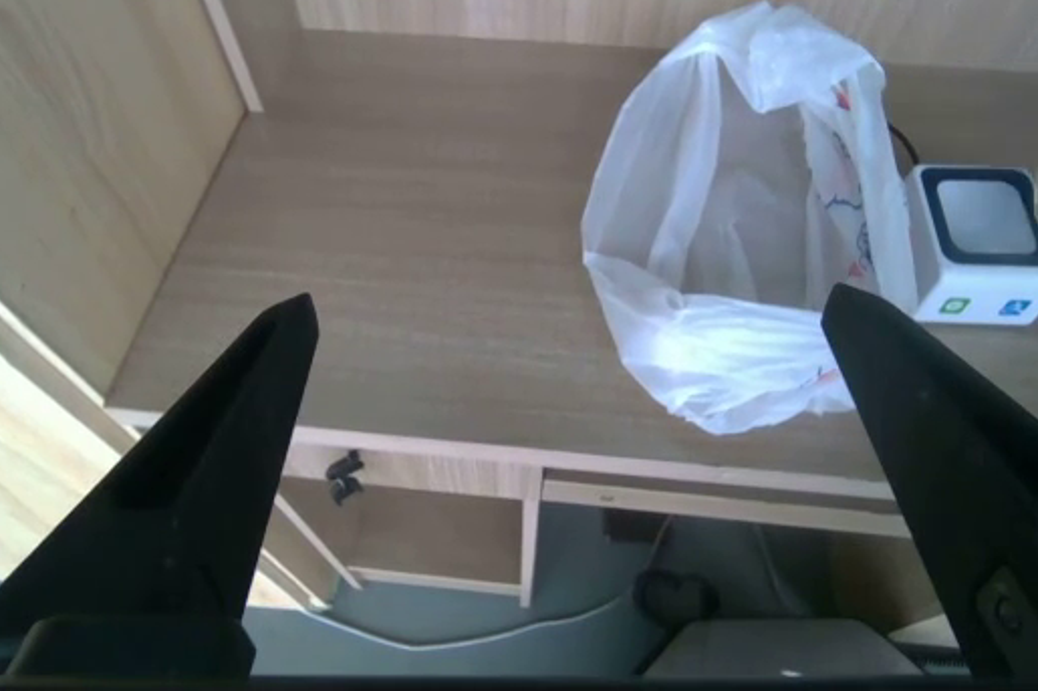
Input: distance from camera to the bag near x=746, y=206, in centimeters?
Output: approx. 55.9 centimeters
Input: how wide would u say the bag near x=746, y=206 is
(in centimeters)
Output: approx. 22.5 centimeters
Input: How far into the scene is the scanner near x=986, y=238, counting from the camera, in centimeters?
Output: approx. 48.9 centimeters
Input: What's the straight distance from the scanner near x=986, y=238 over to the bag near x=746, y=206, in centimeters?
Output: approx. 17.3 centimeters
